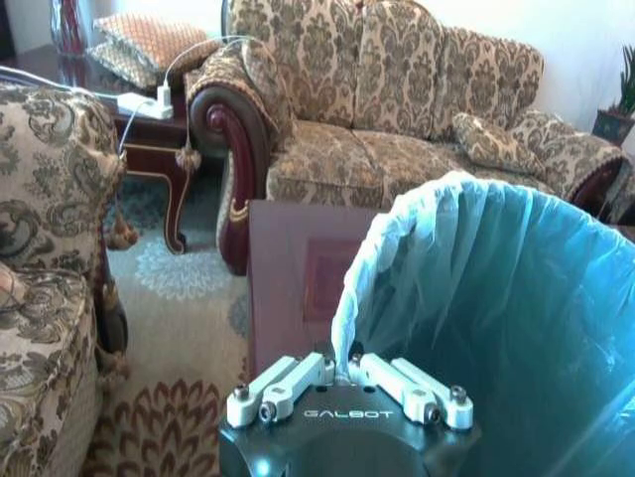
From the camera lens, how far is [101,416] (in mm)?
982

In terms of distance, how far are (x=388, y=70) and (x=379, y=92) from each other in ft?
0.359

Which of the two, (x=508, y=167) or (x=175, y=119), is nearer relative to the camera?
(x=175, y=119)

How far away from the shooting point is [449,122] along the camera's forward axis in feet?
6.742

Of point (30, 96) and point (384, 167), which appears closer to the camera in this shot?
point (30, 96)

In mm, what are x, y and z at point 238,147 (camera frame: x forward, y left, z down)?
(1301, 341, -282)

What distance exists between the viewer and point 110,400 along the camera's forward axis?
101.9 centimetres

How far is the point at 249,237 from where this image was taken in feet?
2.739

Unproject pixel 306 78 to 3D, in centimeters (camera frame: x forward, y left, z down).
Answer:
(179.4, 9.3, -68.0)

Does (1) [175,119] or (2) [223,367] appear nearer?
(2) [223,367]

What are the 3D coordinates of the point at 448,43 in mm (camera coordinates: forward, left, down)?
(1970, -776, -909)

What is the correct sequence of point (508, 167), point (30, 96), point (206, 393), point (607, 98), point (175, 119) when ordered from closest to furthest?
point (30, 96)
point (206, 393)
point (175, 119)
point (508, 167)
point (607, 98)

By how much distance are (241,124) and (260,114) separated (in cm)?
8.8

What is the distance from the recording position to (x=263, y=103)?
1.380 metres

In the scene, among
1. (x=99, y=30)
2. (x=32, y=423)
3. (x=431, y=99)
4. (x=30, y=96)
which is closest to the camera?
(x=32, y=423)

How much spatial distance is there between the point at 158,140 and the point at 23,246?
66.9cm

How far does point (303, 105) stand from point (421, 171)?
0.722 metres

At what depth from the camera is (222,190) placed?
1.458 m

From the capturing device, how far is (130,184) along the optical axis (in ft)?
5.944

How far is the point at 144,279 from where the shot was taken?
1392mm

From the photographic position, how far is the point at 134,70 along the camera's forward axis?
1460mm

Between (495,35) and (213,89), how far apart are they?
6.720 ft

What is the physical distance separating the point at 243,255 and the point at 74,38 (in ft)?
4.049
